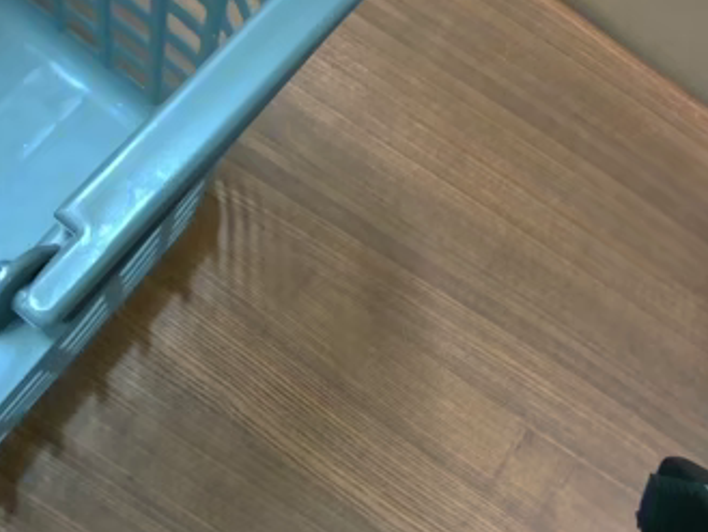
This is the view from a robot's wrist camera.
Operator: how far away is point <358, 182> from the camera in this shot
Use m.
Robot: It's about 0.459 m away.
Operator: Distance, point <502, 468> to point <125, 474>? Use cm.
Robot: Roughly 22.4 cm.
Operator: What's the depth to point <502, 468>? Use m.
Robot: 0.436 m or so.
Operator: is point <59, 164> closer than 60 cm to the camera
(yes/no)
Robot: yes
